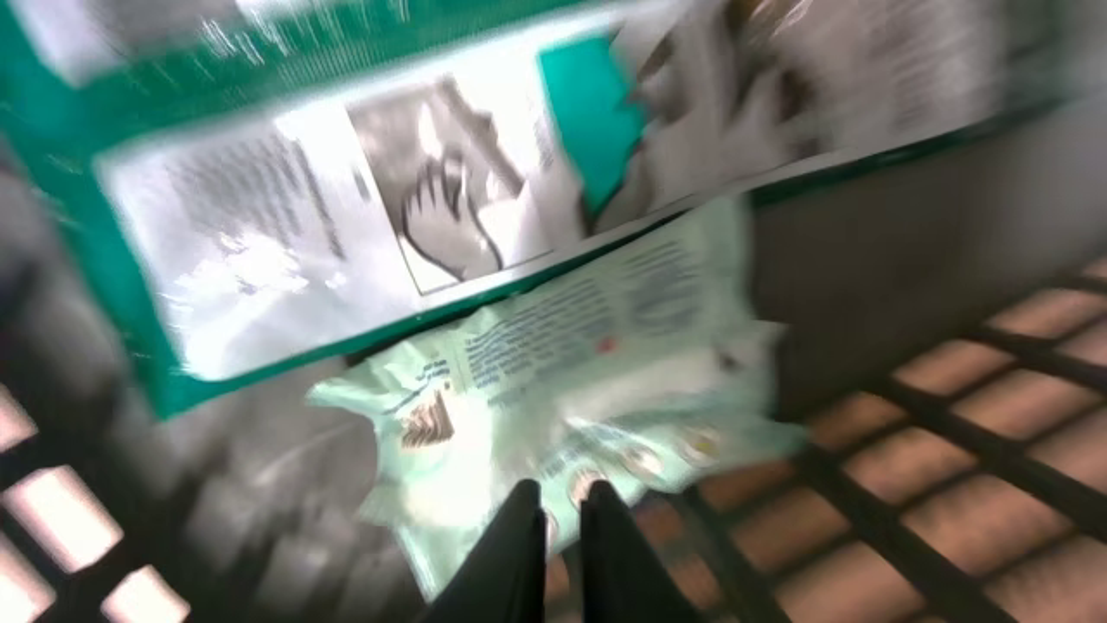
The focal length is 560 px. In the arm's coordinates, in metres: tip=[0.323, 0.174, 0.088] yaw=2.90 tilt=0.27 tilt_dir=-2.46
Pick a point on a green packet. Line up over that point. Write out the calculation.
Green packet: pixel (597, 379)
Where the gripper would land: (516, 378)
Offset right in the picture ≈ 0.023 m
Offset up in the picture ≈ -0.002 m
Picture right, in the arm's axes = (cos(yaw), sin(yaw)) = (cos(2.90), sin(2.90)) = (-0.971, 0.239)
Picture up, in the arm's axes = (-sin(yaw), cos(yaw)) = (-0.239, -0.971)
Move = offset right · picture right + offset up · picture up = 0.023 · (-0.971, 0.239) + (-0.002) · (-0.239, -0.971) = (-0.022, 0.007) m
New position = tip + move = (0.323, 0.174) + (-0.022, 0.007) = (0.301, 0.181) m
Length of the move = √((-0.022)² + 0.007²) = 0.023 m
Already lined up (within 0.02 m)? 0.023 ≥ 0.02, so no
